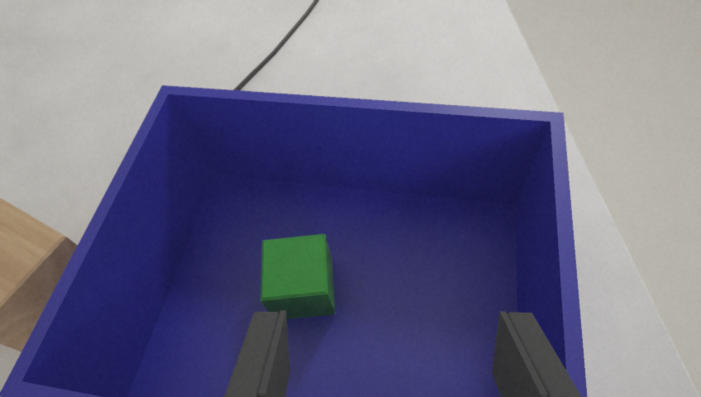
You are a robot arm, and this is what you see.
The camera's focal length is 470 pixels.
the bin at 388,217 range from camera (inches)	10.0
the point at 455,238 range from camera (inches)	9.6
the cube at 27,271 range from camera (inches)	7.9
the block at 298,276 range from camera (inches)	8.2
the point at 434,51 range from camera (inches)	12.8
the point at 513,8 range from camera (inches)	52.4
